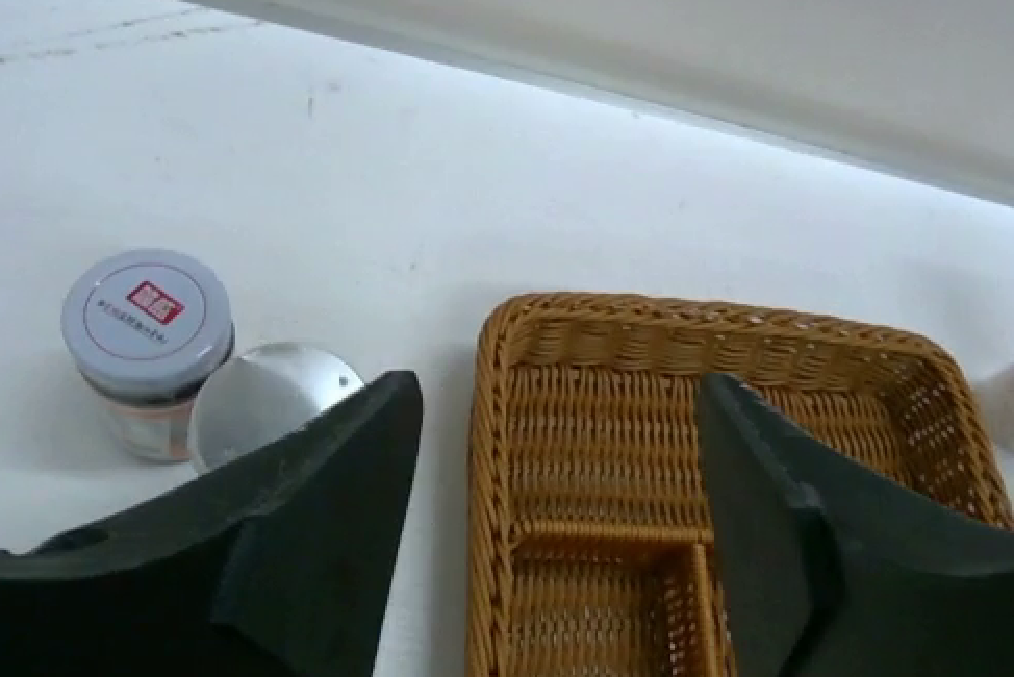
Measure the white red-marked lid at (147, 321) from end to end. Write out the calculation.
True size ≈ 6.4 cm
Endpoints: (147, 248), (147, 398)
Size in the image = 398 - 248 = 150 px
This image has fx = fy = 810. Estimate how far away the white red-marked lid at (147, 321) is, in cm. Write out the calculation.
Distance from the camera = focal length * true size / size in the image = 810 * 6.4 / 150 = 34.6 cm
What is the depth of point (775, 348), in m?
0.474
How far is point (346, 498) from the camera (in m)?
0.104
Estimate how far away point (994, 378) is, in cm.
54.9
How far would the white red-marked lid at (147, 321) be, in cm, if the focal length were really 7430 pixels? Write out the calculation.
Distance from the camera = focal length * true size / size in the image = 7430 * 6.4 / 150 = 317.0 cm
